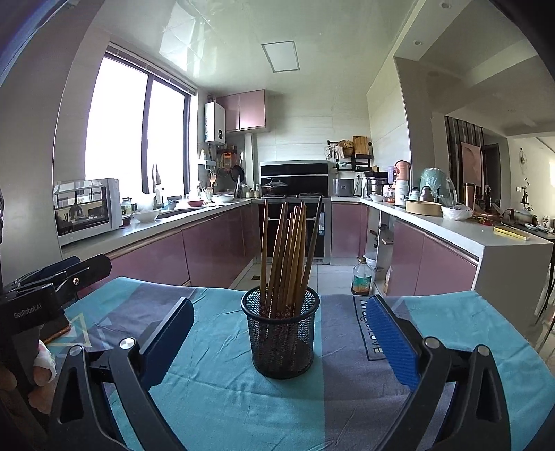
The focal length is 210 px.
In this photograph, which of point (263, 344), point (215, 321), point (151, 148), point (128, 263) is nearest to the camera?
point (263, 344)

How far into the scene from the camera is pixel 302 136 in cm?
258.2

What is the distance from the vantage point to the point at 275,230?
241.8 cm

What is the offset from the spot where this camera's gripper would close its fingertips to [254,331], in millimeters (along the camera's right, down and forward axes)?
(-27, 62, 82)

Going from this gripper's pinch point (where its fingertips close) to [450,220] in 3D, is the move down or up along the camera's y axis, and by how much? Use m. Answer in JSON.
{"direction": "up", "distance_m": 0.123}

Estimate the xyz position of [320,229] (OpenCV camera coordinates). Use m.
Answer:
(0.462, -0.115, 2.327)

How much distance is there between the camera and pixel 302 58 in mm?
1530

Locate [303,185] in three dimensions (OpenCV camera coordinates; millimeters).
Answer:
(306, -677, 2596)

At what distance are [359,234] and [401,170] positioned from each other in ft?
3.166

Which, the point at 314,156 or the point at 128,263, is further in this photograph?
the point at 314,156

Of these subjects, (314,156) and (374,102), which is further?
(314,156)

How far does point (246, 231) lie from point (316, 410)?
86.43 inches

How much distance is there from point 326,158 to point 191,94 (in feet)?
6.180

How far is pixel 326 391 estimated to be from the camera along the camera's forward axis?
0.190 m

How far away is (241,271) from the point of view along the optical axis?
2.164m

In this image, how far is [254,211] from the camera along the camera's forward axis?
94.32 inches

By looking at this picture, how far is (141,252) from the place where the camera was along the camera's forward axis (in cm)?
76.6

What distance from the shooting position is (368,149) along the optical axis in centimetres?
243.5

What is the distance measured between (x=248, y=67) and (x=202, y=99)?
710mm

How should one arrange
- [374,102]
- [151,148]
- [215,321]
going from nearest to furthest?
[215,321] < [151,148] < [374,102]

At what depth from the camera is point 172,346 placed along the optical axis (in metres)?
0.078

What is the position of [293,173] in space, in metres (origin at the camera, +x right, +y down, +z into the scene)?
(0.191, -0.835, 2.606)

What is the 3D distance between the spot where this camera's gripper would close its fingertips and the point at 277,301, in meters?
0.130

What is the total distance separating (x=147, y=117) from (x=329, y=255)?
237.9 centimetres

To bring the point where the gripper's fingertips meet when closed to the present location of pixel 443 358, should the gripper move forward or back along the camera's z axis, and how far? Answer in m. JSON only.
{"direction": "back", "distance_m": 0.077}

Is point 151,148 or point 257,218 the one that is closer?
point 151,148

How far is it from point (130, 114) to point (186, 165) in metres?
0.971
